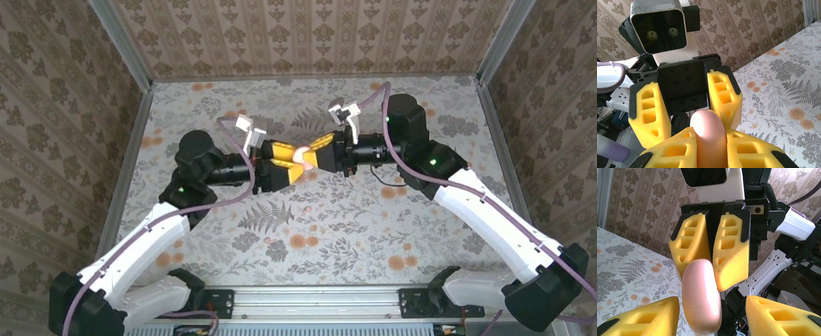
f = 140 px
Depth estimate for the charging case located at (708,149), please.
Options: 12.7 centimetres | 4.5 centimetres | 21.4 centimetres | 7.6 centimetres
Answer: 7.6 centimetres
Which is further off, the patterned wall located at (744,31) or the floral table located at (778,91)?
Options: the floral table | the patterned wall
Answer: the patterned wall
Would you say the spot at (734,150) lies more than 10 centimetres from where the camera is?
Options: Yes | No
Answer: No
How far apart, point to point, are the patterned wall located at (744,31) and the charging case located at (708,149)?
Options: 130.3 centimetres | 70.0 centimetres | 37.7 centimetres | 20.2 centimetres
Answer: 70.0 centimetres
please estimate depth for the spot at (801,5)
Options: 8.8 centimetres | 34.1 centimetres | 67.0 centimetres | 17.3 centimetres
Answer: 67.0 centimetres
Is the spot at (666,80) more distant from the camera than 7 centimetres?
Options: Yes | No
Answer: Yes
